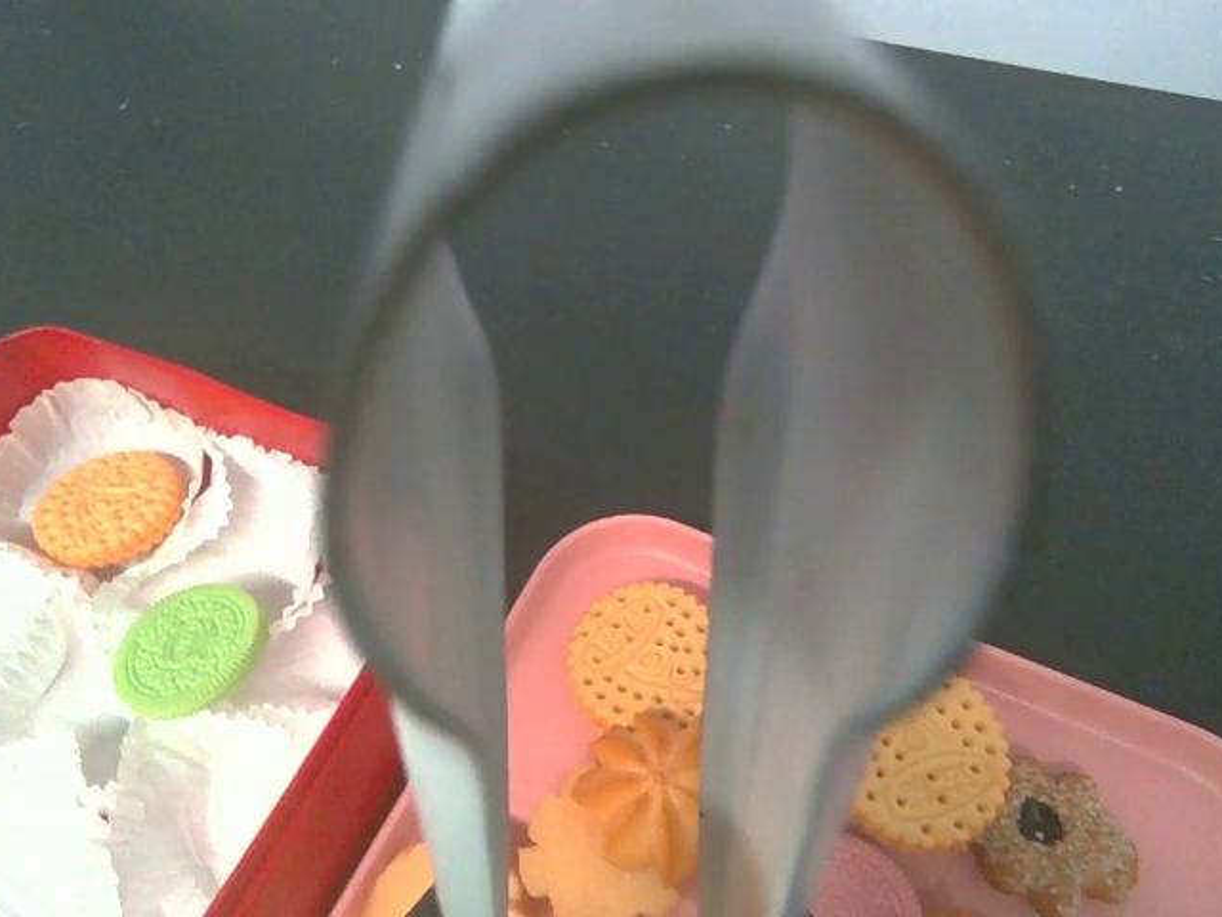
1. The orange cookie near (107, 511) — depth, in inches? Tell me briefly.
Along the camera's viewing axis, the orange cookie near (107, 511) is 10.8 in out.
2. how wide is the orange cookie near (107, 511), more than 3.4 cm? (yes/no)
Yes.
